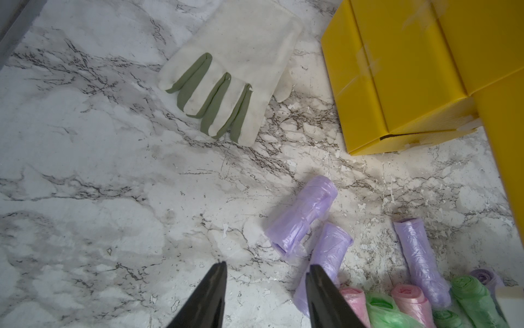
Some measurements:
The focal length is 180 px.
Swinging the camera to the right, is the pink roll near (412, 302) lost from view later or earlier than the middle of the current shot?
later

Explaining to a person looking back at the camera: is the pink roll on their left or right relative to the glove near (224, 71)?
left

